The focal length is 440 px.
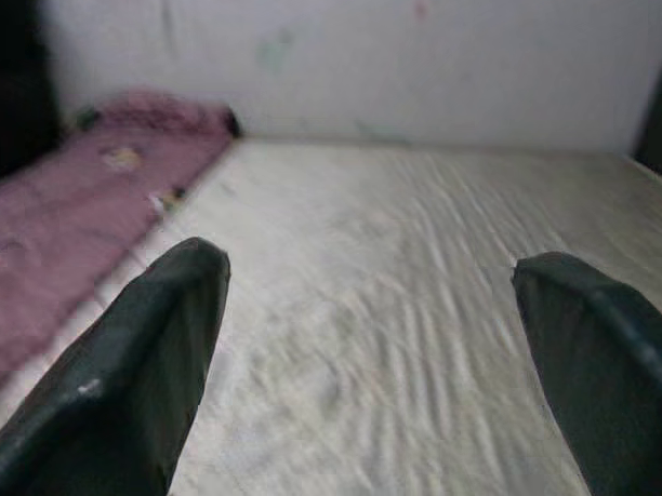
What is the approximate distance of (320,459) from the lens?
0.489 metres

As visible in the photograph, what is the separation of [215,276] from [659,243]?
1.096m

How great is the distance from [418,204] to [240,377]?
628mm

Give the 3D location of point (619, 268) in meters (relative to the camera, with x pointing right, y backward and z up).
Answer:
(0.554, -0.838, -0.039)

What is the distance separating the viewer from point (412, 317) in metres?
0.697

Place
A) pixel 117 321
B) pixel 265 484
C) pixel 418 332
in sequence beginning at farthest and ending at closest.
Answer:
pixel 418 332
pixel 265 484
pixel 117 321

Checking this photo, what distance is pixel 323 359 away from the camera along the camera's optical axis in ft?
2.027

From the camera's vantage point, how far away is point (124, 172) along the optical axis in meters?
1.107

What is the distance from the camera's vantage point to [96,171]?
43.76 inches

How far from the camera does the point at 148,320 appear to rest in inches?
2.58

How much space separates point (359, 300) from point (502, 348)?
22.9 centimetres

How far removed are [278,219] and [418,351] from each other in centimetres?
46.2

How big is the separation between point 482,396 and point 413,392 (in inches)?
3.50

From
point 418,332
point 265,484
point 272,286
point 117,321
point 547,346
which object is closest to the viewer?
point 117,321

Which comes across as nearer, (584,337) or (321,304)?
(584,337)

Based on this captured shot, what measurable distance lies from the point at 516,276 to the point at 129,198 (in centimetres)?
101.7

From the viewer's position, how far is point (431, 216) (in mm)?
998

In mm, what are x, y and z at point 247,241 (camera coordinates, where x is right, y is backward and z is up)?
(-168, -889, 13)

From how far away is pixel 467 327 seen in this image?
678 mm

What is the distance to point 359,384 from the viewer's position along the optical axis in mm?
581

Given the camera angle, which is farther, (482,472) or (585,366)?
(482,472)

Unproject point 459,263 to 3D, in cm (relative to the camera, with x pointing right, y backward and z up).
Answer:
(24.3, -83.3, -2.9)

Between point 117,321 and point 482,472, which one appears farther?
point 482,472
